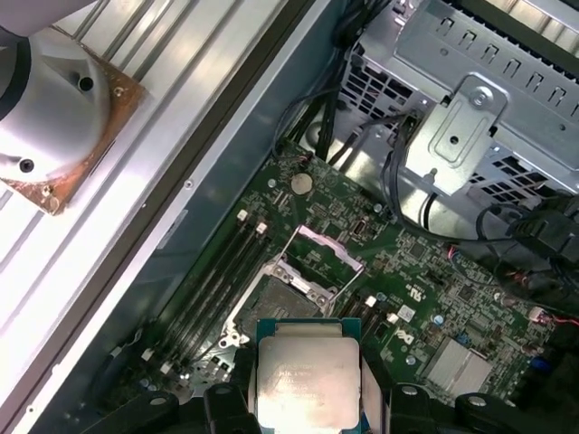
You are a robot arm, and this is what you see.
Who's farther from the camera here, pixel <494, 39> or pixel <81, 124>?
pixel <81, 124>
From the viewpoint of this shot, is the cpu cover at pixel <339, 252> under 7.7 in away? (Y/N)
N
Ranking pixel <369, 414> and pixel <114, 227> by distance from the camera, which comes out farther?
pixel <114, 227>
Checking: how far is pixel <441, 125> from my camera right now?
roughly 10.0 in
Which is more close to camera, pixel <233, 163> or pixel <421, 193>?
pixel <233, 163>
